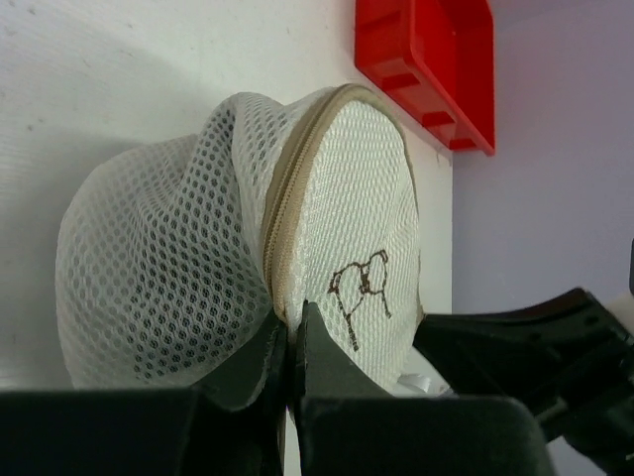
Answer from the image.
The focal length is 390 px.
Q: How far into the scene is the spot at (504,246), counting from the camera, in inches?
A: Approximately 30.3 inches.
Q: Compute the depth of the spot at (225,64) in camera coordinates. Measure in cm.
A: Roughly 29.4 centimetres.
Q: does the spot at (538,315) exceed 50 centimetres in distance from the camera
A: No.
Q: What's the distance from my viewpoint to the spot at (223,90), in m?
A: Around 0.292 metres.
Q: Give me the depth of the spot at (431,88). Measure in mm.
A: Depth: 470 millimetres.
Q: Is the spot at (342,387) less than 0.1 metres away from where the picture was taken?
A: Yes.
